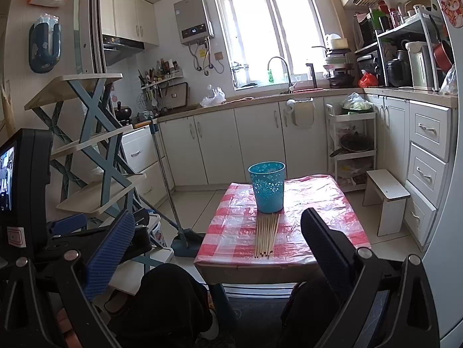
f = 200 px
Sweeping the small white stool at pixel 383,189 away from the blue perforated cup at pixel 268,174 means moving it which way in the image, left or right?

Right

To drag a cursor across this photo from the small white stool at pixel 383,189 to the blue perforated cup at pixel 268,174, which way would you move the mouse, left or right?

Left

